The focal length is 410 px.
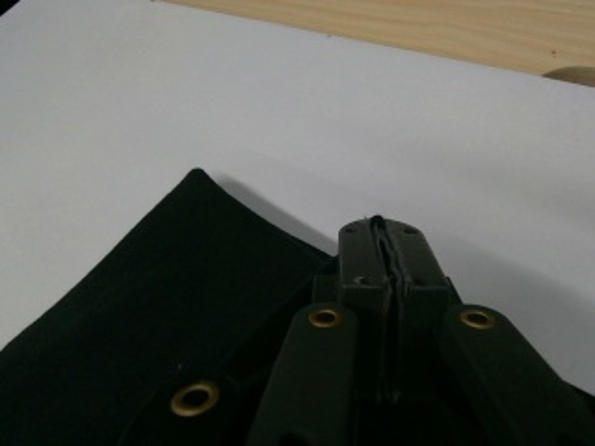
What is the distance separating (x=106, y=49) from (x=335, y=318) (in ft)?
1.175

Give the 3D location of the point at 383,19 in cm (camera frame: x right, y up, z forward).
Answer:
(6.3, 14.7, 28.6)

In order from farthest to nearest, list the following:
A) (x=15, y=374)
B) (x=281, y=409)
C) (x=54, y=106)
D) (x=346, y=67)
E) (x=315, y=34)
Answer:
(x=54, y=106) → (x=315, y=34) → (x=346, y=67) → (x=15, y=374) → (x=281, y=409)

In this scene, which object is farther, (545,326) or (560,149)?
(560,149)

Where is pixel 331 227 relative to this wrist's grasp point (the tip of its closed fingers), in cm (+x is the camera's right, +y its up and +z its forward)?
(-0.4, 0.4, 7.3)

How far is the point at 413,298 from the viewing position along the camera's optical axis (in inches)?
3.08

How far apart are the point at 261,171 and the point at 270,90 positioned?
0.063 meters

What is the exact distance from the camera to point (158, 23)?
34.1 centimetres

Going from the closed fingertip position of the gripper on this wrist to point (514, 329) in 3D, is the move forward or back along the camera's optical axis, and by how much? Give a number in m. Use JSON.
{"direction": "back", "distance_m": 0.043}

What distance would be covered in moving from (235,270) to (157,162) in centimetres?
10.4

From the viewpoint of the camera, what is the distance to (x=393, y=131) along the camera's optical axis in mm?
200

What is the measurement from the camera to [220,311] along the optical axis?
176 millimetres

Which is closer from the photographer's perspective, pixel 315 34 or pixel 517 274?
pixel 517 274

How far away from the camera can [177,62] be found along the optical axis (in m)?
0.301

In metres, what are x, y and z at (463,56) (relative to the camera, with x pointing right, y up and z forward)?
(0.103, 0.103, 0.240)

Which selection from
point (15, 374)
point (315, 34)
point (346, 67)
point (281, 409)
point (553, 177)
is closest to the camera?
point (281, 409)

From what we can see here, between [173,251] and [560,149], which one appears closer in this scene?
[560,149]

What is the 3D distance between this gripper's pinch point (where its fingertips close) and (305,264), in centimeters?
6.4

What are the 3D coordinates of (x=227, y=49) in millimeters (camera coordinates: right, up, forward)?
(-48, 122, 289)

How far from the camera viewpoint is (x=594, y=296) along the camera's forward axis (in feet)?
0.430

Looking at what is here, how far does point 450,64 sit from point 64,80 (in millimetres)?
304

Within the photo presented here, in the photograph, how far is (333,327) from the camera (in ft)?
0.233

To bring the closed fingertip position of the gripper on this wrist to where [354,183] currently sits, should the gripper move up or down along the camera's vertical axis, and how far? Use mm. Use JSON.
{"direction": "up", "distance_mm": 26}

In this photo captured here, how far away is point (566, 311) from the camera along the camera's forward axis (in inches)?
5.21

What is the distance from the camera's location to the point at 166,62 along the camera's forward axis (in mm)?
306

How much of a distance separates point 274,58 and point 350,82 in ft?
0.209

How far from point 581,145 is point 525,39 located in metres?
0.105
